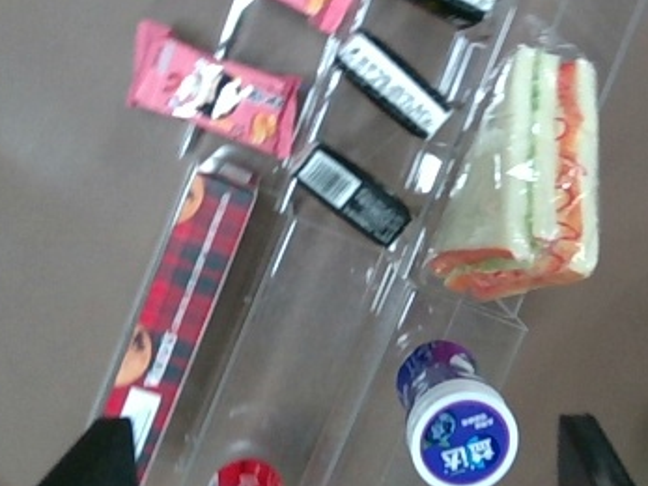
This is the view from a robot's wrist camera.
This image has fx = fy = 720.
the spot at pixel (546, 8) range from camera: 54 cm
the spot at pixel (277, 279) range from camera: 57 cm
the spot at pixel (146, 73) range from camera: 48 cm
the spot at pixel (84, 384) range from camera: 60 cm
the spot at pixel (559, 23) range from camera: 54 cm
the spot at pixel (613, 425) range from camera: 61 cm
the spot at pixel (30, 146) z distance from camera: 56 cm
